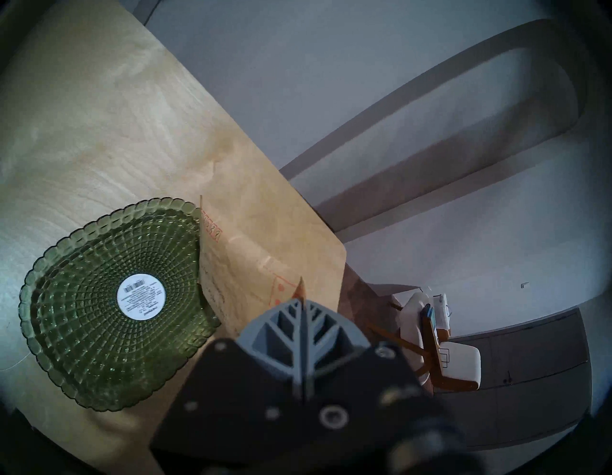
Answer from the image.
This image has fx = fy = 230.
breadth of the small white label at (141, 294): 5 cm
